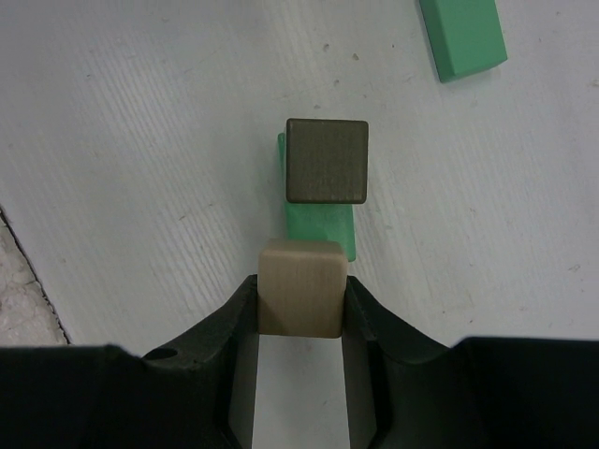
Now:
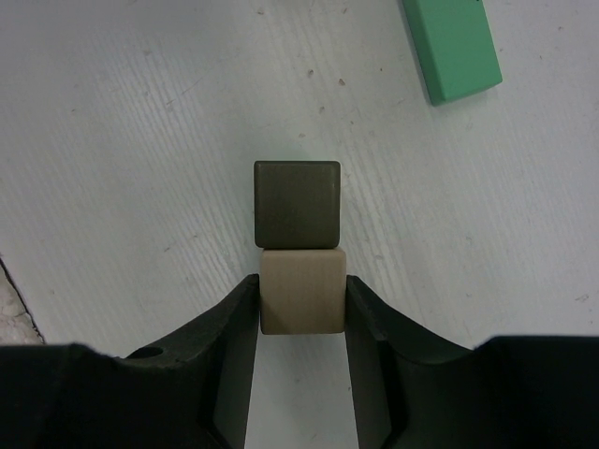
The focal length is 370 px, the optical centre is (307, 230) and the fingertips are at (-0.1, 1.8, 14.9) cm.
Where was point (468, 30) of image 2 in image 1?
[477, 8]
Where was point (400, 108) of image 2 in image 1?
[410, 83]
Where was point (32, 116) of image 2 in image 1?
[46, 81]
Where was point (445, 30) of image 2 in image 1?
[456, 8]
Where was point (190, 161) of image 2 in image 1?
[206, 129]
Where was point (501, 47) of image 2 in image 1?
[506, 27]
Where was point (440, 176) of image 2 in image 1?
[447, 150]
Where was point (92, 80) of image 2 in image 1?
[109, 46]
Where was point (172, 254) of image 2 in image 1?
[187, 223]
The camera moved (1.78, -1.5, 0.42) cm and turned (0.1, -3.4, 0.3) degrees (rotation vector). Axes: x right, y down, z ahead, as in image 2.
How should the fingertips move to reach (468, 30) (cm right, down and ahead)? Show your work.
Same point in image 1: (477, 8)
Lens distortion: small
With the camera's turn undone = (477, 8) rotated by (-0.1, 3.4, -0.3) degrees = (503, 1)
Shift in x = 503 − 468 = 35 px
Pixels from centre = 503 − 307 = 196 px
Depth = (focal length × move right − pixels from centre × move ahead) ÷ shift = (370 × 1.78 − 196 × 0.42) ÷ 35 = (658.6 − 82.32) ÷ 35 = 576.28 ÷ 35 = 16.5 cm
Right of the camera ≈ 7.3 cm
Down from the camera ≈ -9.1 cm
Offset = (right, down, depth) − fingertips = (7.3, -9.1, 16.5) − (-0.1, 1.8, 14.9) = (7.4, -10.9, 1.6) cm
If I closed now, would that point be between the fingertips? no
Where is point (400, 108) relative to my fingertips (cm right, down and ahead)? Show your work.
Same point in image 1: (410, 83)
Lens distortion: small
With the camera's turn undone = (410, 83) rotated by (-0.1, 3.4, -0.3) degrees = (433, 80)
Shift in x = 433 − 400 = 33 px
Pixels from centre = 433 − 307 = 126 px
Depth = (focal length × move right − pixels from centre × move ahead) ÷ shift = (370 × 1.78 − 126 × 0.42) ÷ 33 = (658.6 − 52.92) ÷ 33 = 605.68 ÷ 33 = 18.4 cm
Right of the camera = (x − centre x) × depth ÷ focal length = (400 − 307) × 18.4 ÷ 370 = 4.6 cm
Down from the camera = (y − centre y) × depth ÷ focal length = (108 − 230) × 18.4 ÷ 370 = -6.1 cm
Offset = (right, down, depth) − fingertips = (4.6, -6.1, 18.4) − (-0.1, 1.8, 14.9) = (4.7, -7.9, 3.5) cm
If I closed now, would that point be between the fingertips? no
